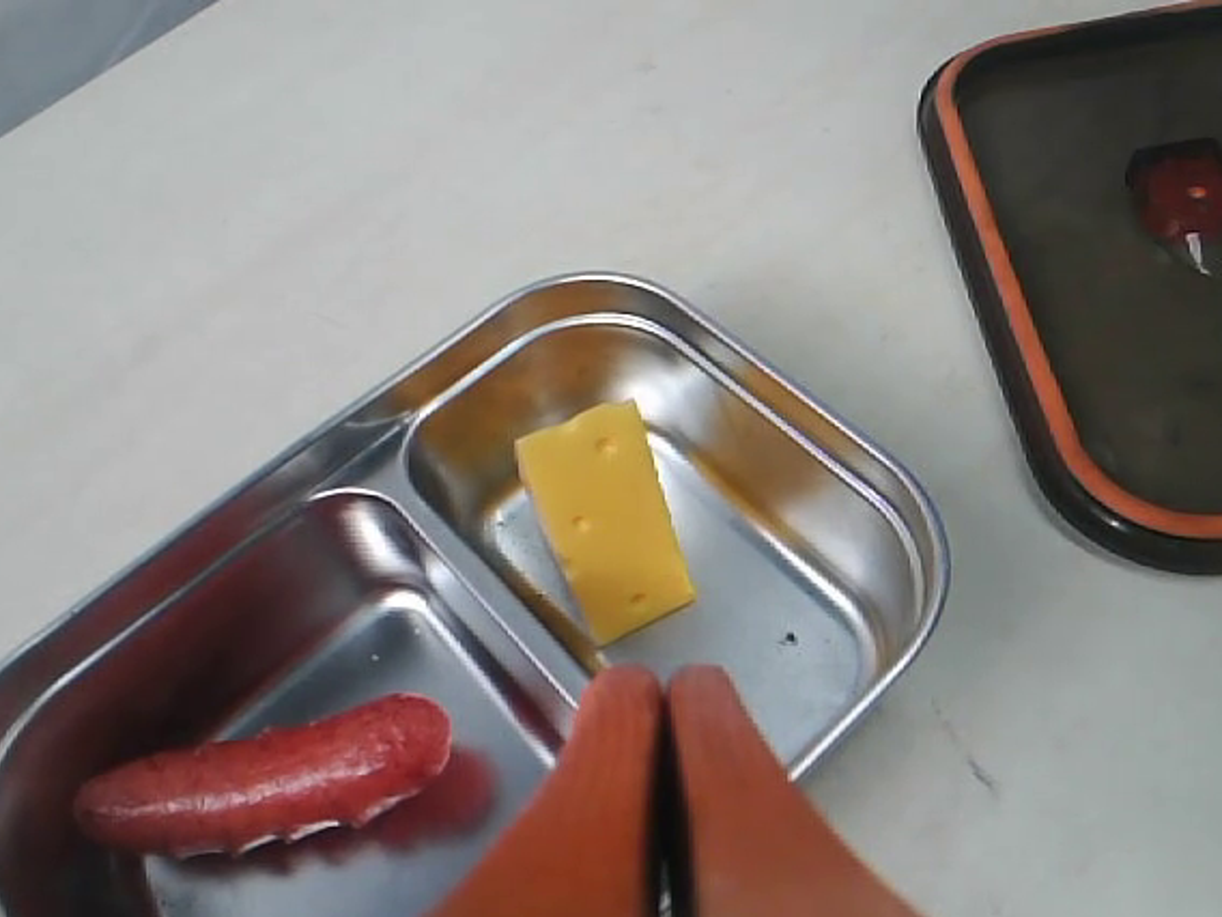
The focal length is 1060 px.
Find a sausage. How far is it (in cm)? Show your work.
Position in the image: (282, 784)
Edge pixels: (86, 832), (451, 741)
Size in pixels = sqrt((451 - 86)^2 + (832 - 741)^2) = 376 px
True size: about 9.3 cm
Distance from the camera = focal length * true size / size in pixels = 1060 * 9.3 / 376 = 26.2 cm
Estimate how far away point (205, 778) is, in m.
0.27
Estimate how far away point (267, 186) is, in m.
0.46
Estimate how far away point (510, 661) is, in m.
0.28
